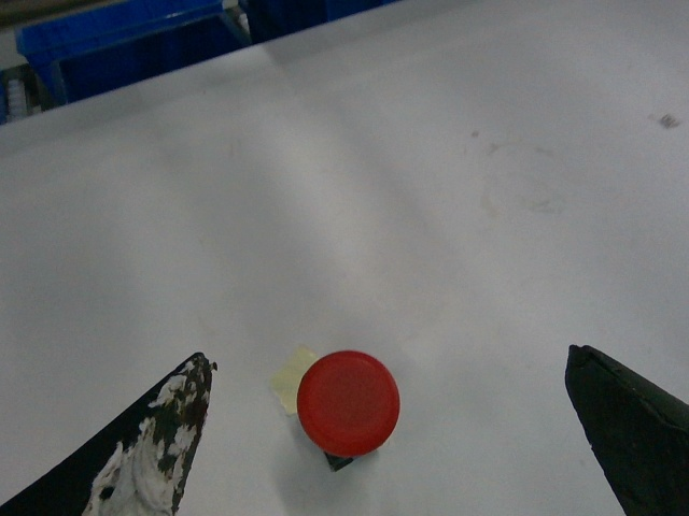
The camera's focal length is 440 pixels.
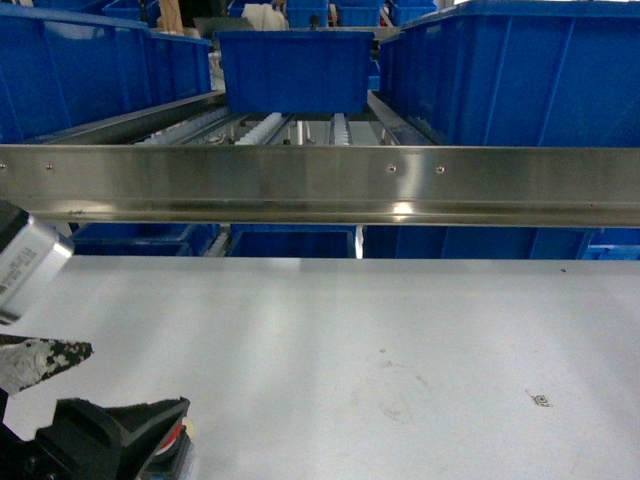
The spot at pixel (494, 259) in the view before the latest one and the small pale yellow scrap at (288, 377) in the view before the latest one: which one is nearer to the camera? small pale yellow scrap at (288, 377) in the view before the latest one
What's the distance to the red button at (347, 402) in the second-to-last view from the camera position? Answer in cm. 15.7
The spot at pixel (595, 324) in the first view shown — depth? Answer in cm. 25.1
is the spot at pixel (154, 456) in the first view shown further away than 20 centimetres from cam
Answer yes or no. No.
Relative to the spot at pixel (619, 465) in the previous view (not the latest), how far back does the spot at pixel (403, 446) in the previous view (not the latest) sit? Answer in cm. 13.1
